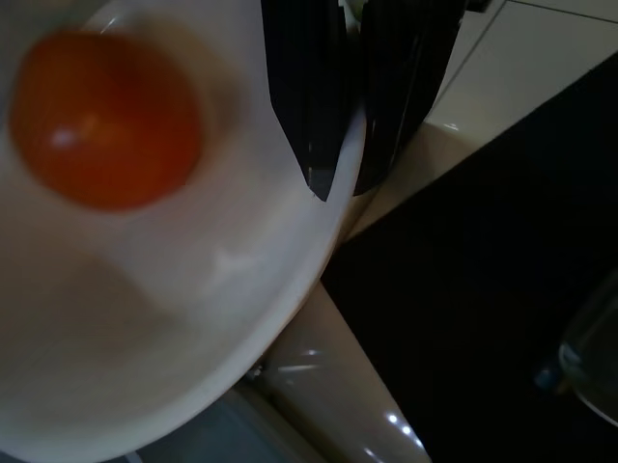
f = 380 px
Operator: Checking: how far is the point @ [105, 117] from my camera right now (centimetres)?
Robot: 10.5 cm
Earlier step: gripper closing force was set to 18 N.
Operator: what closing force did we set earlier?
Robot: The closing force was set to 18 N.
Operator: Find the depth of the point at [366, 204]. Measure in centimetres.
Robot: 71.4 cm
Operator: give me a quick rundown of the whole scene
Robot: It's a dim, slightly blurry wrist-cam view of what looks like a kitchen counter. A white plate with a round orange-red item fills the left side, and the black gripper fingers come in from the top at its rim. On the right there's a dark flat surface with a clear, glass-like object cut off at the edge.
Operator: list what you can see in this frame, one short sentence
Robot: A round orange-red item on a white plate, black gripper fingers, a dark flat surface, white tiles and part of a clear glass-like object.
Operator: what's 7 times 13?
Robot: It's 91
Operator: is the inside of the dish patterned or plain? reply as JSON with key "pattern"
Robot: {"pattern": "plain"}
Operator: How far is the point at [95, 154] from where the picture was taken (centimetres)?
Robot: 10.8 cm
